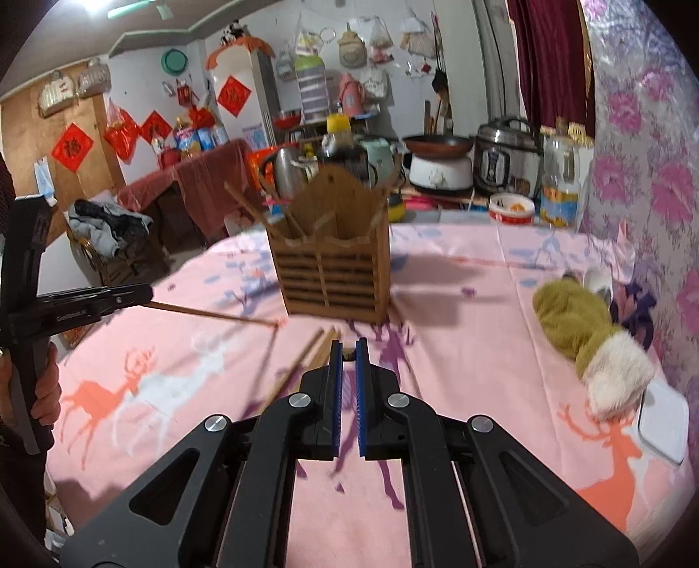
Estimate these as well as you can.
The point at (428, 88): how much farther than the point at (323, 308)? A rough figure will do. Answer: 56 inches
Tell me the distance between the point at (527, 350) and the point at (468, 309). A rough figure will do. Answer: 4 inches
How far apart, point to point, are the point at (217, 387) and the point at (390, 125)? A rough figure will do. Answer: 96 inches
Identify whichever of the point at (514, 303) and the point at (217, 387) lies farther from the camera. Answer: The point at (514, 303)
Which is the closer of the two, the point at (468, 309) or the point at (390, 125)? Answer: The point at (468, 309)
